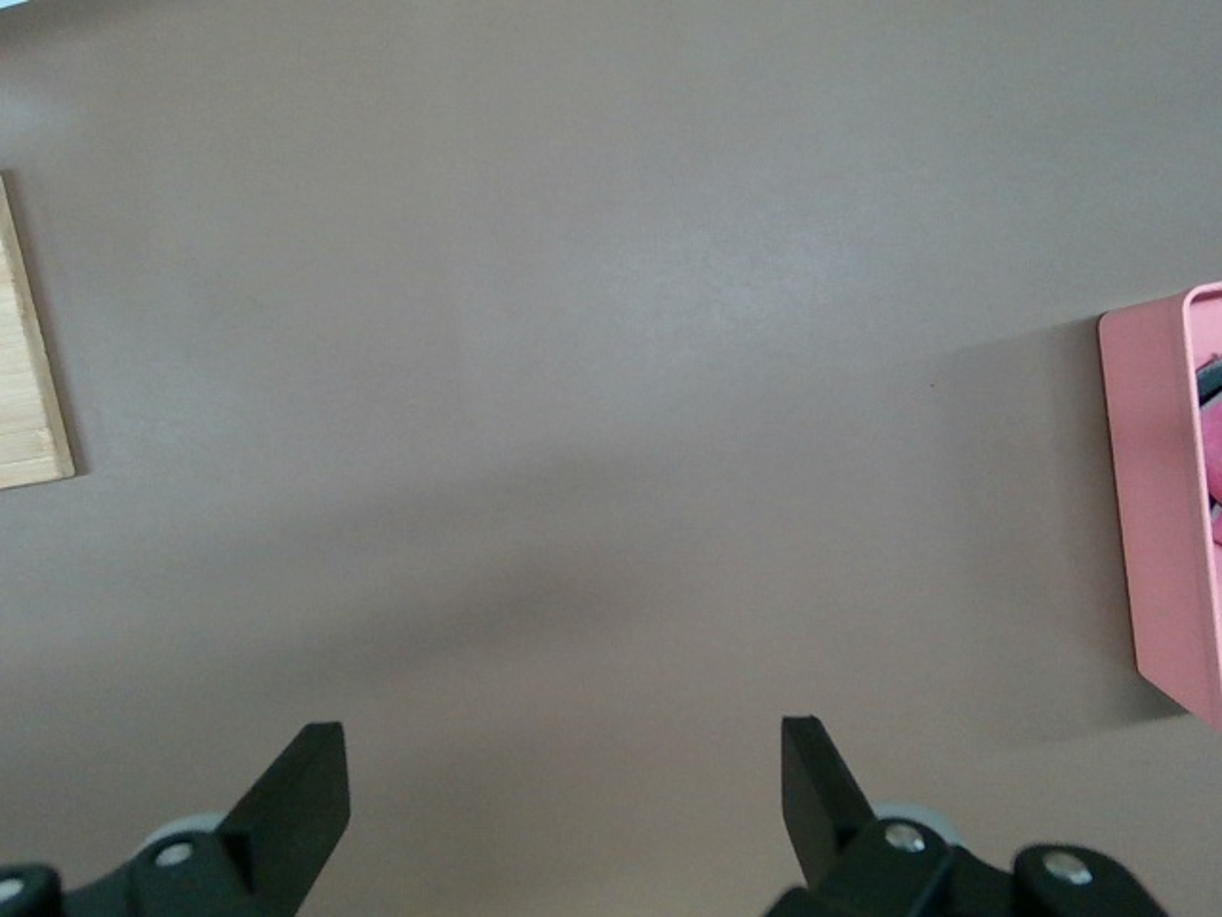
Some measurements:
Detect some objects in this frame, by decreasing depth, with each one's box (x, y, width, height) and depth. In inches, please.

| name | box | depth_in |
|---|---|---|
| light wooden board | [0, 176, 74, 313] | 22.6 |
| pink plastic bin | [1100, 283, 122, 447] | 20.1 |

